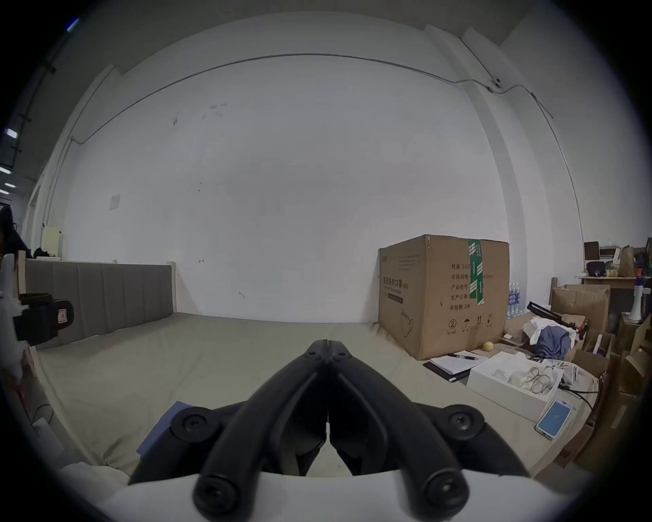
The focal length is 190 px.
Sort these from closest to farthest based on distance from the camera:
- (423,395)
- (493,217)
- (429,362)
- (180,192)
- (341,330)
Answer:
1. (423,395)
2. (429,362)
3. (341,330)
4. (180,192)
5. (493,217)

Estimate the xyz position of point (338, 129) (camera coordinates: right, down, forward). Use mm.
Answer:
(97, -1049, 1305)

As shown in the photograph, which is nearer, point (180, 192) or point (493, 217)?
point (180, 192)

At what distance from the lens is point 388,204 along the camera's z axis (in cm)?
130.2

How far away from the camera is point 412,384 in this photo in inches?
18.95

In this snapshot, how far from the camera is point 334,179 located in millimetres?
1288

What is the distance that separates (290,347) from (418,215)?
1.223m

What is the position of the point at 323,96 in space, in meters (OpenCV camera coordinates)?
(-0.025, -1.462, 1.310)

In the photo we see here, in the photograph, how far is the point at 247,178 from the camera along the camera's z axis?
125.6 cm

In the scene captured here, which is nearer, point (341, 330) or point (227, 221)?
point (341, 330)

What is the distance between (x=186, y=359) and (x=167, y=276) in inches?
34.69

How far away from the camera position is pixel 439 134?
135.3 centimetres

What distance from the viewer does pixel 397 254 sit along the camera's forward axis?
966 mm

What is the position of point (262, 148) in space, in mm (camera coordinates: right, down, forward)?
(-487, -866, 1269)

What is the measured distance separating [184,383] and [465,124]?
2855 millimetres

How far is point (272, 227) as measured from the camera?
125.6 cm

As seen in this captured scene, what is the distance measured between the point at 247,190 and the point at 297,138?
1.838 ft

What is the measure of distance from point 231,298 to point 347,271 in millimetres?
824

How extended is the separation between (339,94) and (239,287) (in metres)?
1.823

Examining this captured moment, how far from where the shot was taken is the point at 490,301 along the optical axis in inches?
25.99

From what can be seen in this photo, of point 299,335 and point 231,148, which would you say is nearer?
point 299,335

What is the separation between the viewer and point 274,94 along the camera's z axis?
1.289m

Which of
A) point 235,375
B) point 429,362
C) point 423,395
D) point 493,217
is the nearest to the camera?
point 423,395
